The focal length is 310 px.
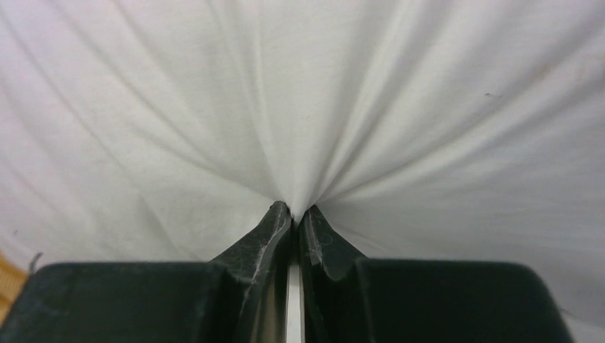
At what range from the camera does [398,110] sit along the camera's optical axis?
13.0 centimetres

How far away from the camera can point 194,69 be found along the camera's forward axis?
0.151 meters

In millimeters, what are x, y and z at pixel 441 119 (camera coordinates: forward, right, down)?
(131, 60, -22)

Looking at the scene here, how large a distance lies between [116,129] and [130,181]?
34 millimetres

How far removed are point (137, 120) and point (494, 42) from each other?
0.584 ft

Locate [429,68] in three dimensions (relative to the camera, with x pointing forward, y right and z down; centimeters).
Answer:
(12.5, 5.3, -4.1)

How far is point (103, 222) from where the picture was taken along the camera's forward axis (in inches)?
8.18

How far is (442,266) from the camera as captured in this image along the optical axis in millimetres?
33

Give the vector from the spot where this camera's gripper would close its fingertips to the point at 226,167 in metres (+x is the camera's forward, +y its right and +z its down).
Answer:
(0.020, -0.037, -0.020)

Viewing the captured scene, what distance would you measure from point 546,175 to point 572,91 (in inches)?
1.45

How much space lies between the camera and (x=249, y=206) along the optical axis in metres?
0.181

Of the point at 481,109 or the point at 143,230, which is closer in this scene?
the point at 481,109

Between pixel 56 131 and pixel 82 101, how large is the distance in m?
0.036

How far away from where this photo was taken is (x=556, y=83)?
0.420 ft

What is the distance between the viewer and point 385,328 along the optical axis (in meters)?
0.030

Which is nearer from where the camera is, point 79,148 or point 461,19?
point 461,19

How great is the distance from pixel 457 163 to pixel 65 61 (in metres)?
0.218

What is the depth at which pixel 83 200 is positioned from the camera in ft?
0.675

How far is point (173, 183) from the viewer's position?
18.2 centimetres

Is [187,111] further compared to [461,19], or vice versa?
[187,111]

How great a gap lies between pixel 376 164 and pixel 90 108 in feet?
0.543

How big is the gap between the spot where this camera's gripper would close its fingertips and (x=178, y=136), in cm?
7.6

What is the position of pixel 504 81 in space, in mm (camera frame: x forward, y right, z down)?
(128, 85, -37)

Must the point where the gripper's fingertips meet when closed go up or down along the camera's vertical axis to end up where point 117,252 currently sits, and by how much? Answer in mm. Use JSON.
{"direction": "down", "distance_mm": 38}

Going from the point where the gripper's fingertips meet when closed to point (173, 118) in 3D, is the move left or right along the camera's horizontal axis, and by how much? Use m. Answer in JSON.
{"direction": "left", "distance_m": 0.065}
